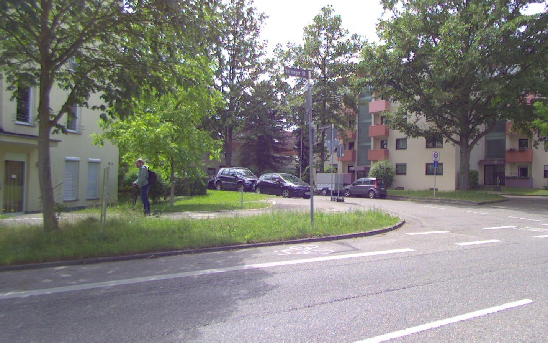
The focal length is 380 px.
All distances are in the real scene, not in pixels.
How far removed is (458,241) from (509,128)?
93.4 ft

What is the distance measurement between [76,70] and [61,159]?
1220cm

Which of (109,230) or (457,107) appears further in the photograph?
(457,107)

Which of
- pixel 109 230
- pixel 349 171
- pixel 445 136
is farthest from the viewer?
pixel 349 171

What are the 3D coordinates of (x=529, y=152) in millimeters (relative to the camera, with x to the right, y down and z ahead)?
(25639, -1852, 35849)

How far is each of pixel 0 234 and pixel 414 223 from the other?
10511 millimetres

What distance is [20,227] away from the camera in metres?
7.74

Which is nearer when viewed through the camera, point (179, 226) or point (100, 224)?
point (100, 224)

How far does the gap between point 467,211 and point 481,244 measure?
7.94 m

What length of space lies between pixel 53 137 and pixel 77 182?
12.9ft

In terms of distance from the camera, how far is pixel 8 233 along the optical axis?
763 centimetres

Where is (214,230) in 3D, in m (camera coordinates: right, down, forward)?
(-1.31, 1.28, 8.65)

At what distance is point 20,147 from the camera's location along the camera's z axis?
1691cm

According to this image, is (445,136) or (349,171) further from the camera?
(349,171)

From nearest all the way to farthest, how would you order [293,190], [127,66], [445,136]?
[127,66], [293,190], [445,136]

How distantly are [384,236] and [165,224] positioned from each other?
5.28 metres

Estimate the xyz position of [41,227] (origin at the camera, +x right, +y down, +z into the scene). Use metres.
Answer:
(-4.50, 1.04, 7.73)

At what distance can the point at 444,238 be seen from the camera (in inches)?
358

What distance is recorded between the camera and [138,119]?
13.4 meters

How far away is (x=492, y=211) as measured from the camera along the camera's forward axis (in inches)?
598

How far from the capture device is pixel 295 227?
9.23 metres

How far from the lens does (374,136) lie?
145 ft

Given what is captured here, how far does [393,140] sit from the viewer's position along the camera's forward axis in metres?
41.6
